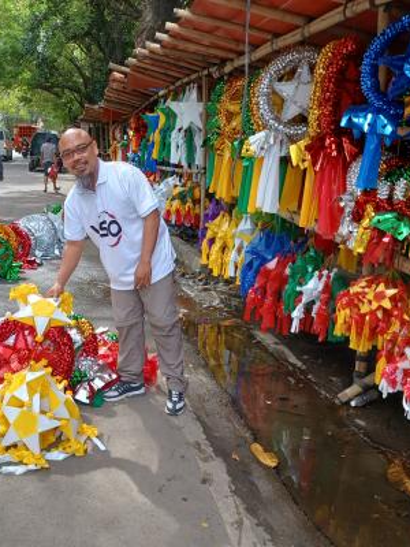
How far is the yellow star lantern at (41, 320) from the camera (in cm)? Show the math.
Edges: (30, 294), (65, 326)
True span ≈ 27.8 cm
Apparent span = √((65 - 30)² + (326 - 294)²) = 47 px
Focal length ≈ 580 px
Distance from the camera = focal length × true span / apparent span = 580 × 27.8 / 47 = 343.1 cm
